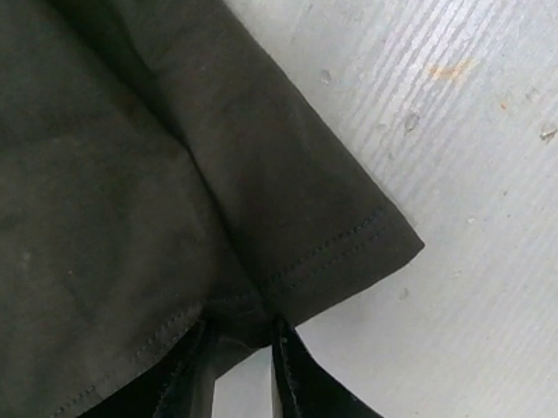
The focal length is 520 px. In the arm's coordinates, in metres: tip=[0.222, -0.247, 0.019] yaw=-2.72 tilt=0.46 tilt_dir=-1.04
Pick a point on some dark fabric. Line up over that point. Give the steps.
Dark fabric: pixel (39, 156)
Going straight down, the gripper lands at: (245, 324)
Gap right in the image ≈ -0.053 m
Gap up in the image ≈ 0.047 m
Image right, in the arm's axes = (cos(yaw), sin(yaw)) = (cos(-2.72), sin(-2.72)) = (-0.912, -0.409)
Image up, in the arm's axes = (-sin(yaw), cos(yaw)) = (0.409, -0.912)
Move = gap right × image right + gap up × image up = -0.053 × (-0.912, -0.409) + 0.047 × (0.409, -0.912) = (0.068, -0.021) m
New position = tip + move = (0.222, -0.247) + (0.068, -0.021) = (0.290, -0.268) m
Length of the move = √(0.068² + (-0.021)²) = 0.071 m
Lined up before the move (within 0.02 m)? 0.071 ≥ 0.02, so no
